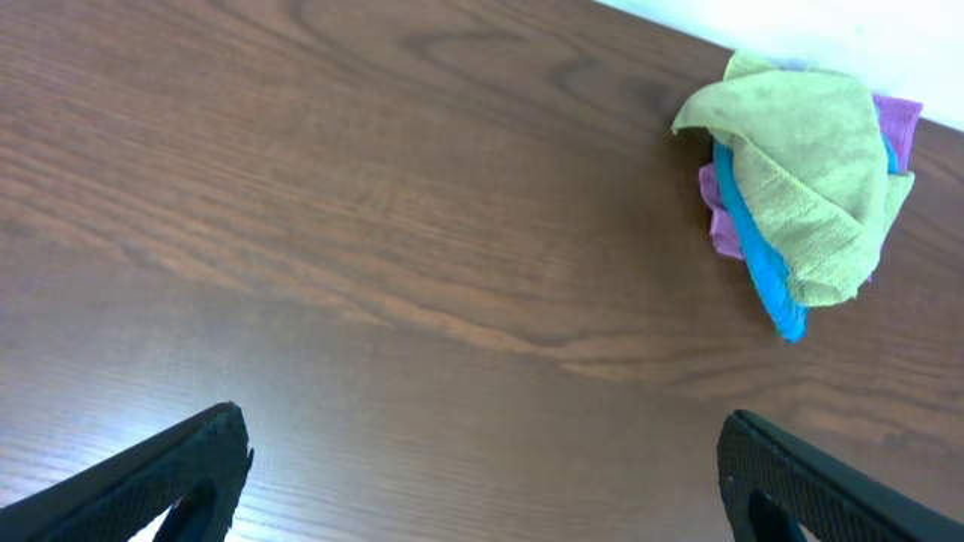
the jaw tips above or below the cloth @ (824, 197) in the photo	below
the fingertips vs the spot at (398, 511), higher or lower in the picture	higher
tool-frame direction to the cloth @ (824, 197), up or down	down
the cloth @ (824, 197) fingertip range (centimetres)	42.4
